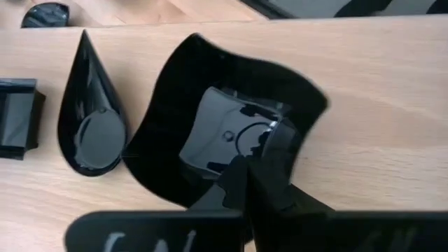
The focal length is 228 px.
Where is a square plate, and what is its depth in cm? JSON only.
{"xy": [17, 115], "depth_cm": 17.8}
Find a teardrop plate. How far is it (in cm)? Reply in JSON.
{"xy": [92, 120], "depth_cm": 15.7}
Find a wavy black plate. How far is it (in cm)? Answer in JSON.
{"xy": [209, 91], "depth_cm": 13.7}
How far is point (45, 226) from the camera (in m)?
0.172
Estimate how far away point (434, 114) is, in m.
0.124
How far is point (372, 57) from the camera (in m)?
0.134
